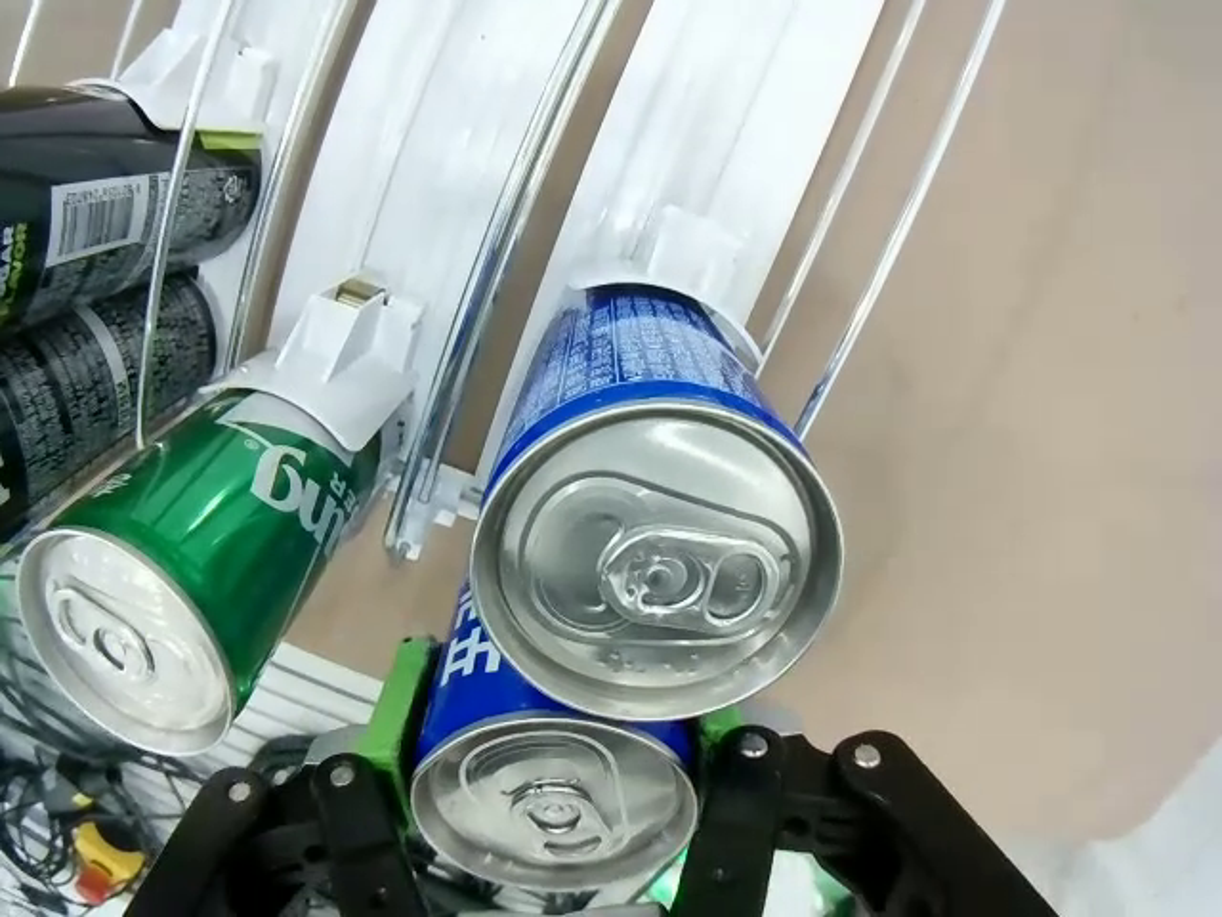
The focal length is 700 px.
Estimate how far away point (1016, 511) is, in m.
0.251
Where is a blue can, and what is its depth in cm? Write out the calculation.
Location: (659, 553)
Endpoints: (499, 460), (841, 568)
Size in pixels = sqrt((841 - 499)^2 + (568 - 460)^2) = 359 px
Physical size ≈ 5.0 cm
Distance from the camera = focal length * physical size / size in pixels = 700 * 5.0 / 359 = 9.7 cm
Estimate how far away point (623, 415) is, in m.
0.086
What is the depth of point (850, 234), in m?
0.207
